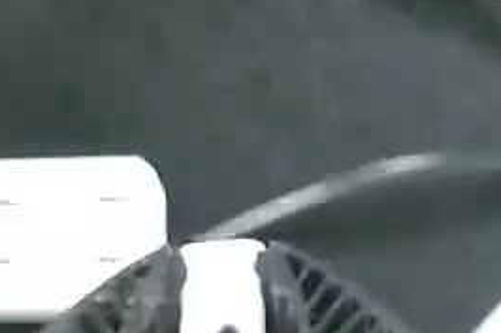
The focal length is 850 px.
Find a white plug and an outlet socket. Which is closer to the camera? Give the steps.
White plug: at (223, 320), depth ≈ 12.2 cm
Outlet socket: at (34, 236), depth ≈ 16.9 cm
Comparison: 12.2 < 16.9
Closer: white plug
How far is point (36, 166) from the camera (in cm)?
17.4
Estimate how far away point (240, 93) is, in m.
0.206
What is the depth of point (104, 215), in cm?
17.1
